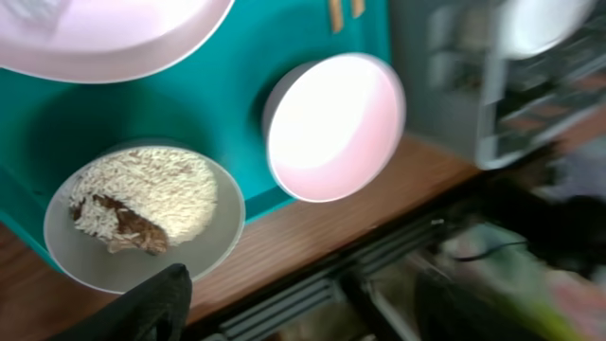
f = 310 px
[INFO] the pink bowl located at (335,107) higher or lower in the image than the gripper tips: higher
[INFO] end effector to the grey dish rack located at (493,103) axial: 14.7 cm
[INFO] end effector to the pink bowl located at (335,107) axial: 18.1 cm
